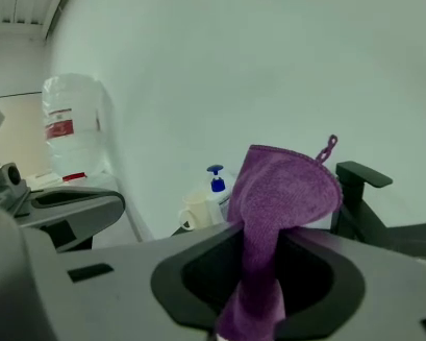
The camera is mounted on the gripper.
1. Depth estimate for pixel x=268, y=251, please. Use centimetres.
about 9.8 cm
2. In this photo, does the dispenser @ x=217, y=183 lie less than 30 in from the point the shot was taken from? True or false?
true
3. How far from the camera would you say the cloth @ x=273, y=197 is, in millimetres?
about 96 mm
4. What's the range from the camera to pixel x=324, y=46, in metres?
about 0.184 m
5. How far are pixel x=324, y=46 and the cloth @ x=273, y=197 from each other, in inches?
about 12.0 in
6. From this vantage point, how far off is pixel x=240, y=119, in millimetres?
about 339 mm
